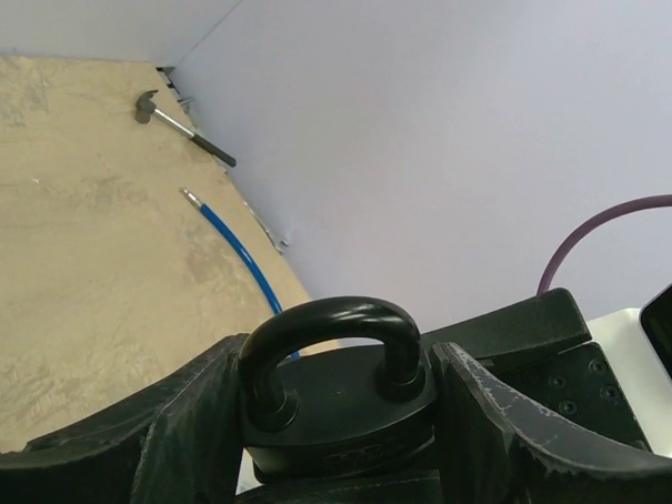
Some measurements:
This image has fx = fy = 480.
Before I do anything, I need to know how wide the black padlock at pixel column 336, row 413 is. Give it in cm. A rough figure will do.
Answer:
5 centimeters
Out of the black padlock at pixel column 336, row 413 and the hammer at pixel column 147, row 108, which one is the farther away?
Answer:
the hammer
